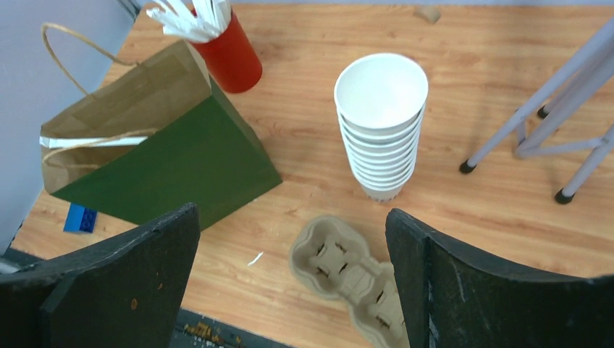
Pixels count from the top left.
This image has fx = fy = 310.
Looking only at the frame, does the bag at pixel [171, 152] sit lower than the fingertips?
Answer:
Nope
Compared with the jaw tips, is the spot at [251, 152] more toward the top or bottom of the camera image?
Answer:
Top
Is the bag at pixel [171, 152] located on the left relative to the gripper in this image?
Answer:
Yep
